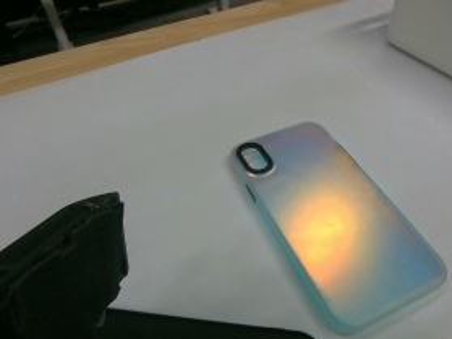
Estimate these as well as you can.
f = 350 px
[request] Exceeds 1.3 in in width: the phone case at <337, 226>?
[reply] Yes
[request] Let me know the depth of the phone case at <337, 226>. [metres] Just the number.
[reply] 0.207
